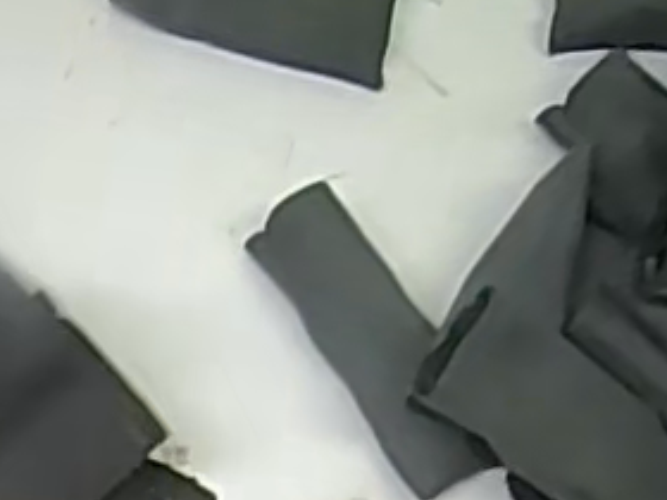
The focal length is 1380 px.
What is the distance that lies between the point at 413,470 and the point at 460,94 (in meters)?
0.163

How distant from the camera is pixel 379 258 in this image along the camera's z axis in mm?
451

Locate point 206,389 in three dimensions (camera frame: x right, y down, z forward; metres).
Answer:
(-0.040, 0.044, 0.434)

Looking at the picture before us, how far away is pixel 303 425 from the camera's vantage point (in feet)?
1.421

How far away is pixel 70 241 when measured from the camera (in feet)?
1.478

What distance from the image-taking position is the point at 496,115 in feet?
1.693

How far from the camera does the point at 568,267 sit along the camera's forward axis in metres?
0.448

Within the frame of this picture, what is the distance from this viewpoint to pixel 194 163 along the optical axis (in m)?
0.482

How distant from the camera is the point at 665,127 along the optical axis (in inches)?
19.09

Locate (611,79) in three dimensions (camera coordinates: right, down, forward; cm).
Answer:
(9.6, -6.0, 51.0)

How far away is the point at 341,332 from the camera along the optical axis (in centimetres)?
44.7

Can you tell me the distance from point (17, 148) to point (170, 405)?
4.36 inches

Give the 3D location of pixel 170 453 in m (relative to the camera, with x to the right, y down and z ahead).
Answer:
(-0.050, 0.063, 0.422)

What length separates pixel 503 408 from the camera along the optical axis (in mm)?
400

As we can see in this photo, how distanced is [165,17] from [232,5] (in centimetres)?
2.5
